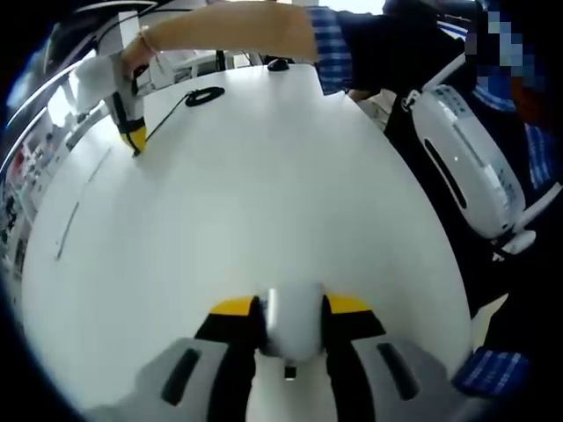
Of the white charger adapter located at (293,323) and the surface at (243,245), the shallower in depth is the white charger adapter located at (293,323).
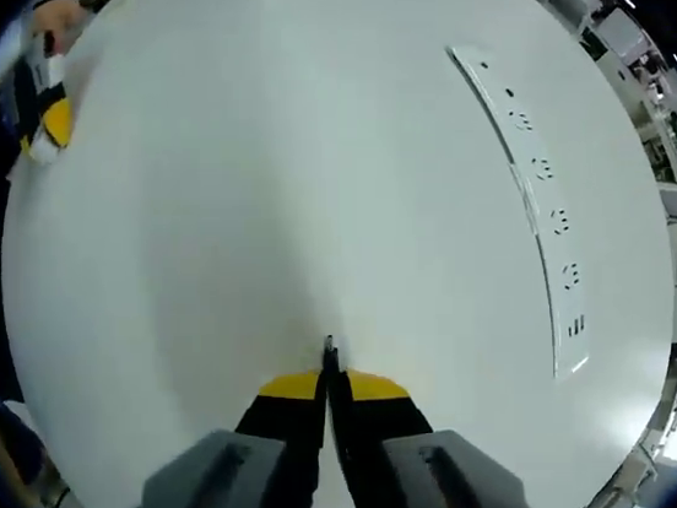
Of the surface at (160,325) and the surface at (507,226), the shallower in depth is the surface at (160,325).
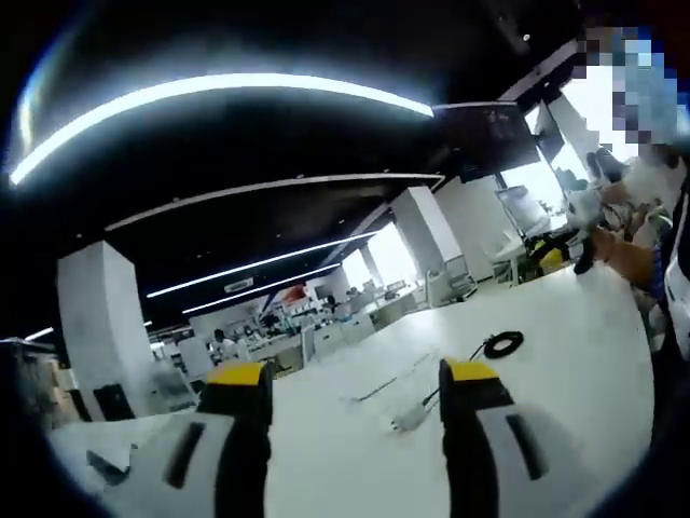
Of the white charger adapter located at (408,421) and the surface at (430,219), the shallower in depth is the white charger adapter located at (408,421).
